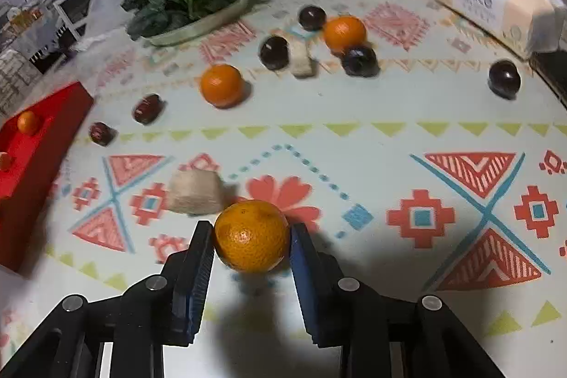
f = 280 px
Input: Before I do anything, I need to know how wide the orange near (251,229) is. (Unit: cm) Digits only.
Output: 3.0
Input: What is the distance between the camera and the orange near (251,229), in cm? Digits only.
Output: 10.9
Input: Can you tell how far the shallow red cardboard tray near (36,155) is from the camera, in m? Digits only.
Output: 0.233
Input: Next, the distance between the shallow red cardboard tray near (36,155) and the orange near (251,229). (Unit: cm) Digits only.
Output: 25.5
